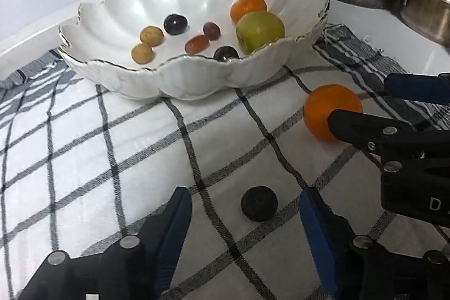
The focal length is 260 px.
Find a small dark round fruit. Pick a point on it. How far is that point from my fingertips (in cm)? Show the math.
Where the fingertips would meet: at (245, 194), depth ≈ 13.1 cm
Small dark round fruit: at (259, 200), depth ≈ 15.1 cm
Ahead = object depth − fingertip depth = 15.1 − 13.1 = 2.0 cm
Right of the fingertips ≈ 0.8 cm
Down from the fingertips ≈ 0.9 cm
Total distance = √(ahead² + right² + down²) = √(2.0² + 0.8² + 0.9²) = 2.3 cm
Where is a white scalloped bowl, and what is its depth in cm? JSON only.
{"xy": [99, 41], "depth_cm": 26.0}
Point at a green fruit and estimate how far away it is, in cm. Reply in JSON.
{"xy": [259, 29], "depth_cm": 22.9}
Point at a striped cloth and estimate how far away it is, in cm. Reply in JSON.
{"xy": [49, 162], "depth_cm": 17.9}
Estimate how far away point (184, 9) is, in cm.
34.1
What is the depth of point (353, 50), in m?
0.294
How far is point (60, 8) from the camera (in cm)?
30.1
